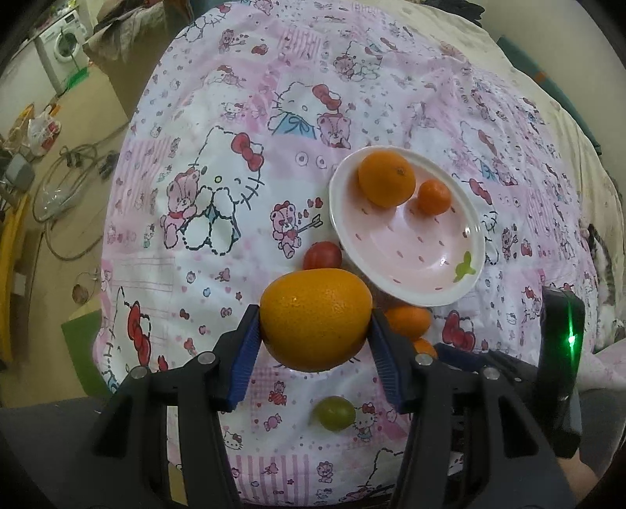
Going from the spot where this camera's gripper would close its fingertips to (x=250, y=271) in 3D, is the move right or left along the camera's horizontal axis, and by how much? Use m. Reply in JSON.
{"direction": "left", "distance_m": 0.055}

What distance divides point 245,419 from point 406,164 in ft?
0.93

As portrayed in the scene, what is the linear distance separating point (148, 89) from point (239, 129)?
0.557ft

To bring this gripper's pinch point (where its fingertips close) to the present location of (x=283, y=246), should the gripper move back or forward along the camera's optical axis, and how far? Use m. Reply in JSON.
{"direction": "forward", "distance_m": 0.088}

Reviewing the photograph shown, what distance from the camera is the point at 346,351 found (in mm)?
100

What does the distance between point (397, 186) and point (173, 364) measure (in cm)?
25.9

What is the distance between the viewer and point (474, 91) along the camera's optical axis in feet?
1.18

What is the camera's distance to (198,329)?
0.17 metres

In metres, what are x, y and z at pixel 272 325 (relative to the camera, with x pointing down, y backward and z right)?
(0.032, -0.101, -0.018)

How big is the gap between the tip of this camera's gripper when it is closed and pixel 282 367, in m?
0.08

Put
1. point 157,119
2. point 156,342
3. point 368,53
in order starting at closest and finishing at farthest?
point 156,342 → point 157,119 → point 368,53

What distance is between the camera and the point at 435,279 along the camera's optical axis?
236 millimetres

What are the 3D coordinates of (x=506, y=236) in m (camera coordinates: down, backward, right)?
(-0.022, -0.278, 0.288)

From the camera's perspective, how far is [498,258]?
0.26 meters

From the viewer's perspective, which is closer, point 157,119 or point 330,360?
point 330,360

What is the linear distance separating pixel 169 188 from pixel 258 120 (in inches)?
5.01

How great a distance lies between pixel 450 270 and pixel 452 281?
16mm

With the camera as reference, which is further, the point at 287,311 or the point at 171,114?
the point at 171,114

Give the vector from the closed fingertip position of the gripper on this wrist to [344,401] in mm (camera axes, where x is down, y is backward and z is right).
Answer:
(90, -42, 25)

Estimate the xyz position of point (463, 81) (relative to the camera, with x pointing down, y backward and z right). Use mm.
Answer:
(-396, -377, 347)

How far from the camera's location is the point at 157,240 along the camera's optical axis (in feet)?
0.63

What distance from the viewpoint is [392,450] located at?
0.16 metres

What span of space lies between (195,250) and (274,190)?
3.74 inches

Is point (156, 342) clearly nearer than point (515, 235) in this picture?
Yes

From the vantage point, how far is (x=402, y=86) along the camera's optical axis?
0.34 meters

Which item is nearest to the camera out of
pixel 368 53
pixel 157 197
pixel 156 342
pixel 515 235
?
pixel 156 342

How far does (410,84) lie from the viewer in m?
0.35
